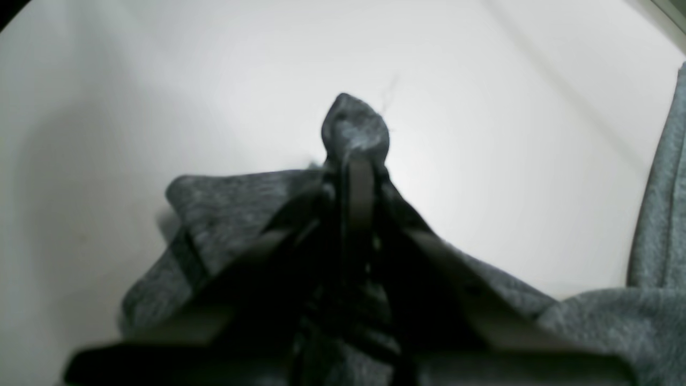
The estimated depth of pixel x=300, y=33 from the camera is 19.9 centimeters.
The Euclidean distance from pixel x=438, y=215 to pixel x=300, y=33 measures 15.2 centimeters.
From the lens, pixel x=161, y=138 is about 15.6 centimeters away.
